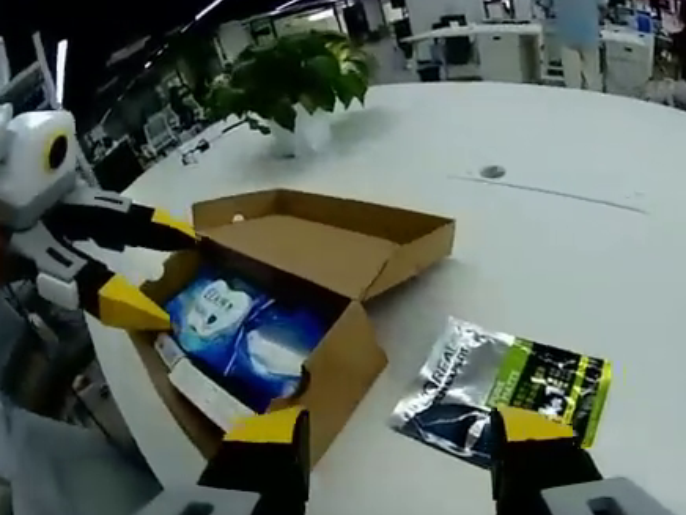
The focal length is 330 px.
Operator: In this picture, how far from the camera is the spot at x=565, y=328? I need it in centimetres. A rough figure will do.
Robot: 25 centimetres.
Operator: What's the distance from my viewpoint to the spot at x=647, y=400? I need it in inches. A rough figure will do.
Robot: 6 inches.
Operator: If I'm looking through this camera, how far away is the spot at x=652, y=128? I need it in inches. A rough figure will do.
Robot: 17 inches.
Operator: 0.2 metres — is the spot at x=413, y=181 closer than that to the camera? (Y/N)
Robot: N.
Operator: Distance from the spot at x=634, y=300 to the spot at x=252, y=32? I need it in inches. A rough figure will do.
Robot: 283 inches.
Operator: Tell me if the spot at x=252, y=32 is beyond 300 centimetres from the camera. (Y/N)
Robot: Y.
